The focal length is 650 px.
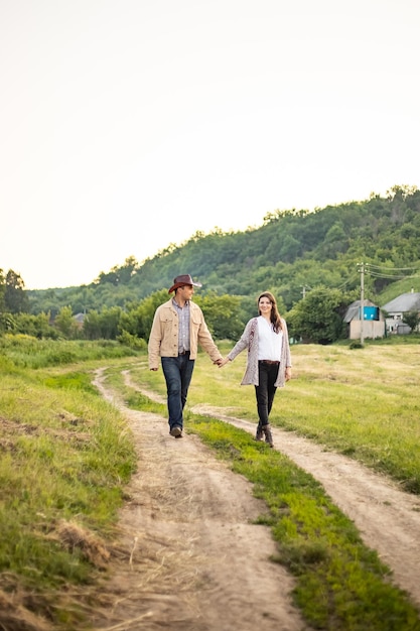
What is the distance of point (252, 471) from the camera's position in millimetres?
8445

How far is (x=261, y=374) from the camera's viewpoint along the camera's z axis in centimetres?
1113

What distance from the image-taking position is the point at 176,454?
9.67 metres

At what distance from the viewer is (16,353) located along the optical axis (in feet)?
142

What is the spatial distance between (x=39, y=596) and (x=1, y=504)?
1.58 meters

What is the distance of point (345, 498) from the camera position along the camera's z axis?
7.50m

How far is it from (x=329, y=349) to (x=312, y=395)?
118ft

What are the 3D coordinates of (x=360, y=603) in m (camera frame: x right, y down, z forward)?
(1.04, 2.00, 4.49)

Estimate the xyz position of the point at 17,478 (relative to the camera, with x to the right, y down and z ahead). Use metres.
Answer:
(-1.96, 1.66, 6.60)

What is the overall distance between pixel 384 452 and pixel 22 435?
18.4ft

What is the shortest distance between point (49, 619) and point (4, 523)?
1.33 m

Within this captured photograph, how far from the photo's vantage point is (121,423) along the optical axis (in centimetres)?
1160

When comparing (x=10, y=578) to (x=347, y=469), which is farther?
(x=347, y=469)

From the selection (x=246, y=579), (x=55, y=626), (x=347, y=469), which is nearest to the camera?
(x=55, y=626)

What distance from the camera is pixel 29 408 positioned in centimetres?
1162

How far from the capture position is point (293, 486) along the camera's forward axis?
7801mm

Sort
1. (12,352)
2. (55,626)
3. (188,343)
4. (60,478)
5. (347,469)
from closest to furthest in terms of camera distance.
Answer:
(55,626)
(60,478)
(347,469)
(188,343)
(12,352)

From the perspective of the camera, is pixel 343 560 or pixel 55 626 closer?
pixel 55 626

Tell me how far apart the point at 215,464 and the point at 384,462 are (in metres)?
2.68

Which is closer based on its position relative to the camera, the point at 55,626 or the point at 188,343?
the point at 55,626

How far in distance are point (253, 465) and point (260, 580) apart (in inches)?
154

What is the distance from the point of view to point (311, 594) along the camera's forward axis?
4.66 meters

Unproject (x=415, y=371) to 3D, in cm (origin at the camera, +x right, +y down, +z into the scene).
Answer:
(1106, 301, 3481)
